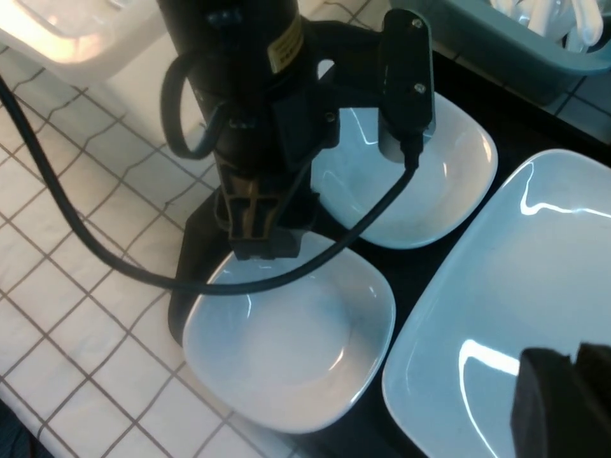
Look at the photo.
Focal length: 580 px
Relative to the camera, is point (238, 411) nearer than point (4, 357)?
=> yes
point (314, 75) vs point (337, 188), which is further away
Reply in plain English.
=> For point (314, 75) versus point (337, 188), the deeper object is point (337, 188).
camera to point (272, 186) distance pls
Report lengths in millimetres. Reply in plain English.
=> The image puts point (272, 186) at a depth of 301 millimeters.
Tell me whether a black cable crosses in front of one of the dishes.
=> Yes, it does.
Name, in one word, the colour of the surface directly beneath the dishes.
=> Black
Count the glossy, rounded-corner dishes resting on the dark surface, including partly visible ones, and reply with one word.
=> Three
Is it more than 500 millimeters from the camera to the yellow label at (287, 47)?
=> no
